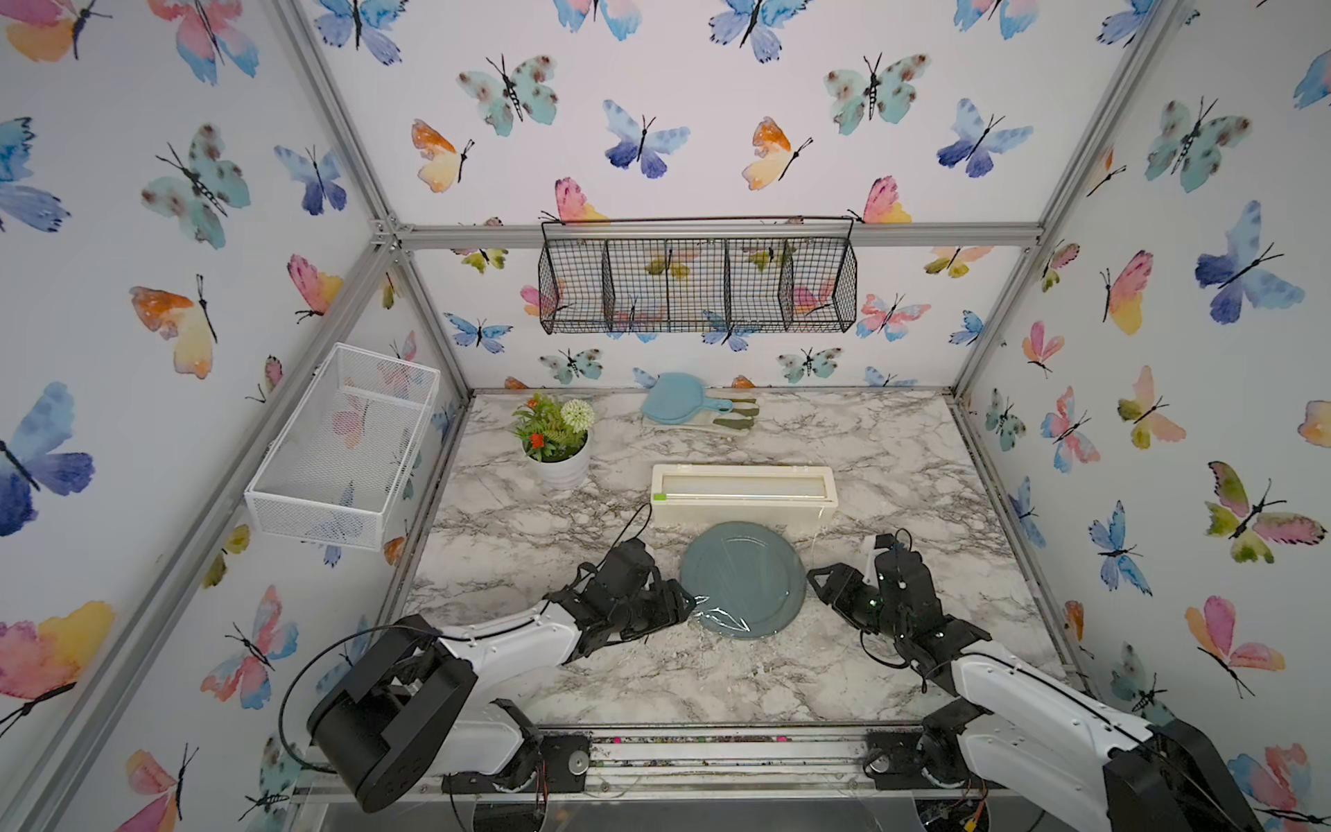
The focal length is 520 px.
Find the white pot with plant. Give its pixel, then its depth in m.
(554, 438), 0.949 m
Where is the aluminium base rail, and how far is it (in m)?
(676, 761), 0.767 m
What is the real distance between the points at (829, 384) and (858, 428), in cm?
15.9
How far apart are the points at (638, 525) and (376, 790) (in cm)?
62.5
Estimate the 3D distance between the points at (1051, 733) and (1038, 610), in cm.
50.3
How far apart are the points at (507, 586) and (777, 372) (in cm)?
74.6
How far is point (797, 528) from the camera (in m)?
1.00
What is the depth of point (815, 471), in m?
1.00
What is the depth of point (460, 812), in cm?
70.7
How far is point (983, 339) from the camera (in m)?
1.14
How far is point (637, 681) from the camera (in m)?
0.83
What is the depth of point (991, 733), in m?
0.62
